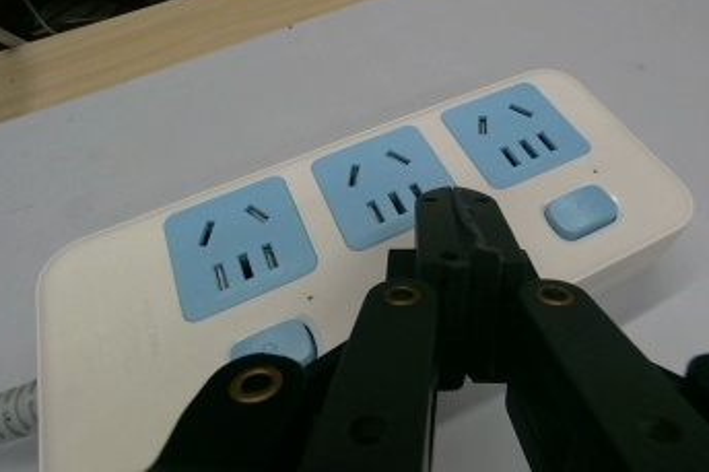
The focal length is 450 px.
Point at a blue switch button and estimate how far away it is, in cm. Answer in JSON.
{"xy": [582, 209], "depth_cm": 11.6}
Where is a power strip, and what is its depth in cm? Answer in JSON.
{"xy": [229, 277], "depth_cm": 11.0}
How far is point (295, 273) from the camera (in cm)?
11.0
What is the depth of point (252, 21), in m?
0.253
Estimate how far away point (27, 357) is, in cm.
13.1
